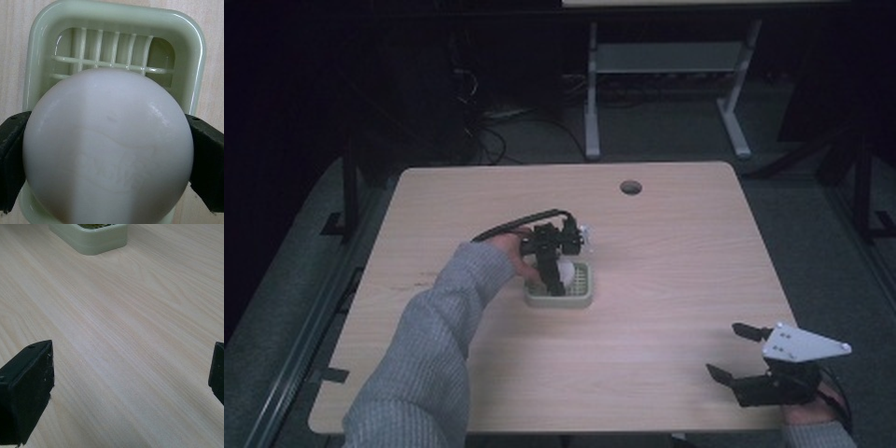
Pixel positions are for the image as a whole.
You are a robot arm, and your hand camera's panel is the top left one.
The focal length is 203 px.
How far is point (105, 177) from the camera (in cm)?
6.8
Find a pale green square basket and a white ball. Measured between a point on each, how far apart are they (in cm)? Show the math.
Pale green square basket: at (184, 52), depth ≈ 9.9 cm
White ball: at (108, 148), depth ≈ 6.7 cm
Offset in the image plane ≈ 5.8 cm
Depth offset = 9.9 - 6.7 = 3.2 cm
Straight-line distance = √(offset in the image plane² + depth offset²) = √(5.8² + 3.2²) = 6.6 cm
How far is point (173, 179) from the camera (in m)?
0.07
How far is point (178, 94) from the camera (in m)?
0.10
